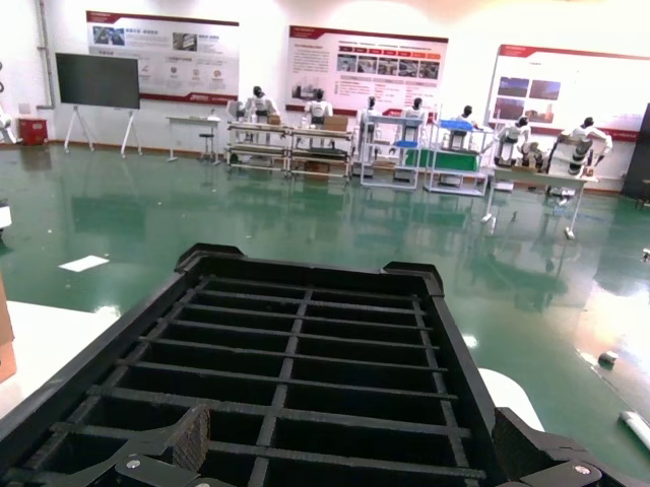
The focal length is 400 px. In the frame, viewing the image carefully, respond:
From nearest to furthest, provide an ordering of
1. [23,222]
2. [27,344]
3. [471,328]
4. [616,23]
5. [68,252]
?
[27,344] < [471,328] < [68,252] < [23,222] < [616,23]

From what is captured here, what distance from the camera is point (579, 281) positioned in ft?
10.461

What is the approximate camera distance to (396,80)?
6032mm

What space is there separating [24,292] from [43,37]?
591.5 cm

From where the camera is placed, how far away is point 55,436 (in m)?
0.282

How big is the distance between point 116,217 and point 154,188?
1.206m

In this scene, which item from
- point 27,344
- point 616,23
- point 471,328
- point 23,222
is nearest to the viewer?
point 27,344

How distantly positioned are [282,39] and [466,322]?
533.0cm

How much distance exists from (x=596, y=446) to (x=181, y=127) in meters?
6.523

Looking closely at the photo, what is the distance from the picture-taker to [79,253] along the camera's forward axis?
2.789m

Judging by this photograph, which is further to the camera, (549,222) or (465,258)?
(549,222)

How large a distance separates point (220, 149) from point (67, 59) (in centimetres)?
260.2

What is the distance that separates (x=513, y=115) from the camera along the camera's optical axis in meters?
5.941

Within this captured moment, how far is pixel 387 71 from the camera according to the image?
601.8 centimetres

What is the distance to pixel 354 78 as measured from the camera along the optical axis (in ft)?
19.907

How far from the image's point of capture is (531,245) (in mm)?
3962

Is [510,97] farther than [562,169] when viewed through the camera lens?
Yes

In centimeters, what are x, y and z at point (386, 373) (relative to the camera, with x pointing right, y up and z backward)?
(5.7, -12.4, -38.5)

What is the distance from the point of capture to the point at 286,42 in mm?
6022

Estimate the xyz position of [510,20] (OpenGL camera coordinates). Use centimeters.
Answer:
(263.4, 324.5, -566.0)

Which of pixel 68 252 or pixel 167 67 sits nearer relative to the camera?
pixel 68 252

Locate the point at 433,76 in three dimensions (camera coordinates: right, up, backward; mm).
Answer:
(1595, 2555, -5960)

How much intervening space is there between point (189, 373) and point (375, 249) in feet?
10.209
